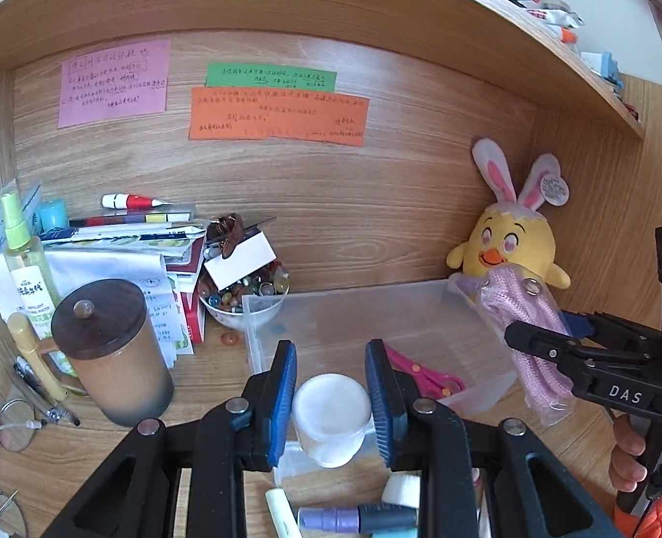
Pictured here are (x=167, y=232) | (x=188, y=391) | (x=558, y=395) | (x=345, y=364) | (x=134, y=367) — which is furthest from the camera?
(x=345, y=364)

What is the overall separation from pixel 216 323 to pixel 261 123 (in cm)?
24.5

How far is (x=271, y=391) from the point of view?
0.083m

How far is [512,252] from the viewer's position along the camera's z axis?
0.359 m

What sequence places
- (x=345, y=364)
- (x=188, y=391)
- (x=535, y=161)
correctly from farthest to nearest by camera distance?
1. (x=535, y=161)
2. (x=345, y=364)
3. (x=188, y=391)

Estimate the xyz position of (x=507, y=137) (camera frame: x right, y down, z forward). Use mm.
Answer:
(290, -219, 397)

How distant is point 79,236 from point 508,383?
44.3 centimetres

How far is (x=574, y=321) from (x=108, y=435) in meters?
0.418

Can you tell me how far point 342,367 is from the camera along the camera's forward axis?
0.318m

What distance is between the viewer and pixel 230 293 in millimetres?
314

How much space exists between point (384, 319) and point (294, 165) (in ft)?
0.707

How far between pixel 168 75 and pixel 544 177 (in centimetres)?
52.7

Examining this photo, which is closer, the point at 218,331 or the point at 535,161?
the point at 218,331

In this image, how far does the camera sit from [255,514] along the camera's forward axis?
0.169 metres

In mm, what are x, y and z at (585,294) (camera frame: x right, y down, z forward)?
(389, 37, 335)

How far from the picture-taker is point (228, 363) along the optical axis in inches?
11.87

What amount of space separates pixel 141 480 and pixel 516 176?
0.584 m

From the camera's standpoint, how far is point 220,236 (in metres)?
0.309

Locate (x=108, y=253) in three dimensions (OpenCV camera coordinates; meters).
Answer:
(-0.176, -0.013, 0.189)

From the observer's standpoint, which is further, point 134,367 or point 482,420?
point 482,420

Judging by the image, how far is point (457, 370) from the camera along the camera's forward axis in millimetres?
327

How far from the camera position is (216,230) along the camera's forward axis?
0.330 meters

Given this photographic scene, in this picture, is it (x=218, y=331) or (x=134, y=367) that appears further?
(x=218, y=331)
